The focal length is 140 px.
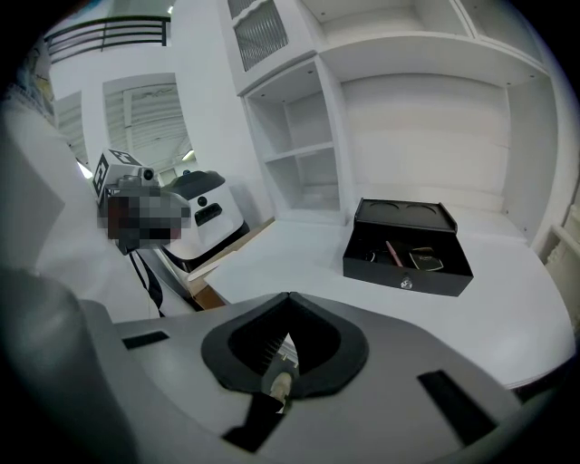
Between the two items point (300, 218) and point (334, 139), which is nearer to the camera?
point (334, 139)

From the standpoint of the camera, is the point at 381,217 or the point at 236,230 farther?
the point at 236,230

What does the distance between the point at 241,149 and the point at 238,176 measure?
18.6 centimetres

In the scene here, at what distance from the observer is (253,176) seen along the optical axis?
2.671ft

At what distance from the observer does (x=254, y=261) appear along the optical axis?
0.377 metres

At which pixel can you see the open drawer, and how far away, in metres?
[408, 283], 0.181 metres

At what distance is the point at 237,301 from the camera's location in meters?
0.266

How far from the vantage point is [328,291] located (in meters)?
0.245

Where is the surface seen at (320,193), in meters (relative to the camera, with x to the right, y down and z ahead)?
(0.147, -0.172, 0.648)

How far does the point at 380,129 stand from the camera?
1.267 feet

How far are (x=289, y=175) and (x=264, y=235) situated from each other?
0.294 meters

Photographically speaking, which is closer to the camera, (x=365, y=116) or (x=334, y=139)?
(x=334, y=139)

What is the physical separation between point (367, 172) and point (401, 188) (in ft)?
0.495

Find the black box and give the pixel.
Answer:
[404, 217]

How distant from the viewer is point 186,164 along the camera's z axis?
13.345 ft

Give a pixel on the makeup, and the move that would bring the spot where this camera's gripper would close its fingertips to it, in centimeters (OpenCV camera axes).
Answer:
(392,253), offset (23.5, 0.2, 15.5)

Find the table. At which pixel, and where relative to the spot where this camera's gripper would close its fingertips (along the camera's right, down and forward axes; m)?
(290, 247), offset (0.008, 0.003, 0.289)

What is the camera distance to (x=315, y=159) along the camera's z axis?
0.582 m

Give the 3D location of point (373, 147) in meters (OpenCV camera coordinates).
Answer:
(0.321, -0.314, 0.434)

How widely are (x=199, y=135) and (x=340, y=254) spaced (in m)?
1.400

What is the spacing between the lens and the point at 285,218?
22.22 inches
